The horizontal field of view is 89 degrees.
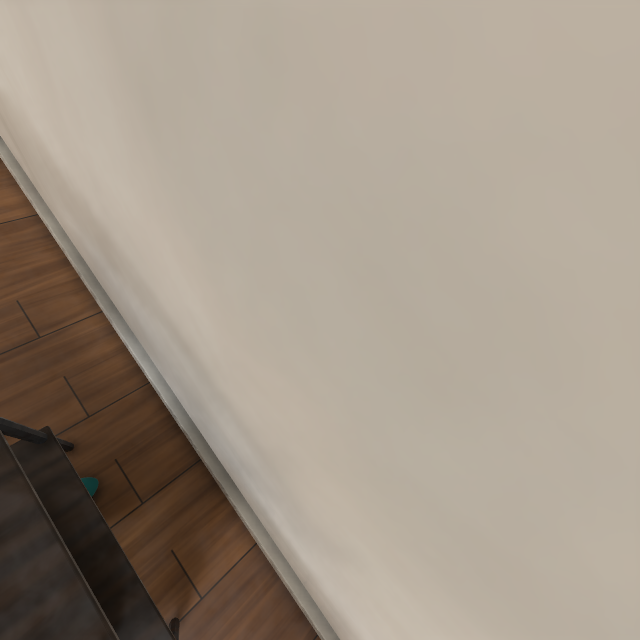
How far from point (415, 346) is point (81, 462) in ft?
3.419

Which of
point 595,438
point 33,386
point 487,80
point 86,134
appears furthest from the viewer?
point 33,386

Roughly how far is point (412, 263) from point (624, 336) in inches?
2.38

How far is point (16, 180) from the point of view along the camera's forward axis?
42.22 inches

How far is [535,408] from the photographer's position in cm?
10.8

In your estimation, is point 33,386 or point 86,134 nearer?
point 86,134

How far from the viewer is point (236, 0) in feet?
0.386

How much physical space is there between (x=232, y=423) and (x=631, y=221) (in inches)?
20.05

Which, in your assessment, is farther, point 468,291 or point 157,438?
point 157,438

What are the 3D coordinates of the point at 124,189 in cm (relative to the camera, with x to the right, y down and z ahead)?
(-20.0, -13.4, 33.1)

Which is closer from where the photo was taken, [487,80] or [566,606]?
[487,80]

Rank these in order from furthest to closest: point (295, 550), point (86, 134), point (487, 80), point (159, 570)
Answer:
point (159, 570), point (295, 550), point (86, 134), point (487, 80)

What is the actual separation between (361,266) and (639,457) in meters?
0.105

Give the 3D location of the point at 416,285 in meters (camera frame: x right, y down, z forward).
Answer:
(0.036, -0.013, 0.119)

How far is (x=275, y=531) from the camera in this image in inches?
28.80

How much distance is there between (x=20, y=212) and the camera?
1071mm

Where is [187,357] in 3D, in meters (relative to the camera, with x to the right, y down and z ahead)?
(-0.210, 0.060, 0.513)

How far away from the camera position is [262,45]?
0.390ft

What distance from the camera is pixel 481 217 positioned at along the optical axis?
0.091 m

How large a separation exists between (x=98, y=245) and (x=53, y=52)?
0.411m

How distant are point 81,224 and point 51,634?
66.7 centimetres

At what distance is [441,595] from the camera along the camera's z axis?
0.768ft

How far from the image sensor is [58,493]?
663mm
